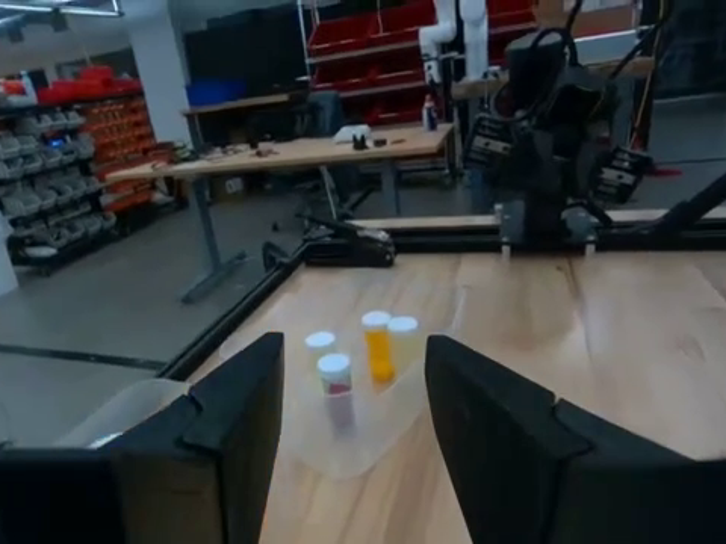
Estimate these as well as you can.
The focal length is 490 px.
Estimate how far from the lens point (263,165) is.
219 centimeters.
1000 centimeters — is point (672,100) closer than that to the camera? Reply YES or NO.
YES.
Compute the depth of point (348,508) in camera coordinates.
33 centimeters.
